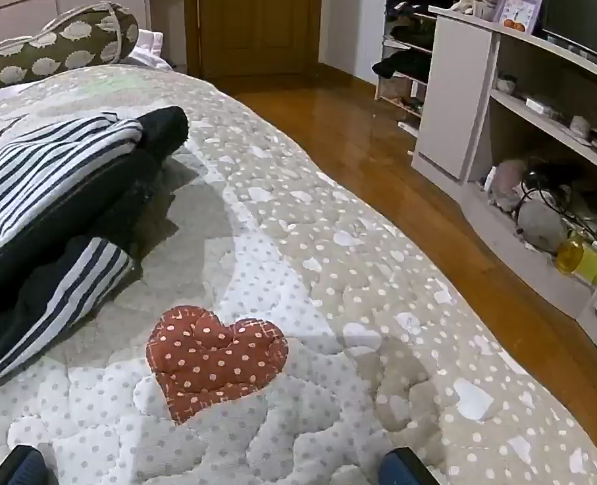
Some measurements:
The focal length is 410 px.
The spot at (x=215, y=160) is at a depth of 8.9 inches.
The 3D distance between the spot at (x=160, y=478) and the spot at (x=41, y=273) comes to 3.1 inches.
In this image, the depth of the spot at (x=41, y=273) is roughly 4.5 inches.
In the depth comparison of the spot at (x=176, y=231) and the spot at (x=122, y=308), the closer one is the spot at (x=122, y=308).
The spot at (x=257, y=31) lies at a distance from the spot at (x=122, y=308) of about 111.7 inches.
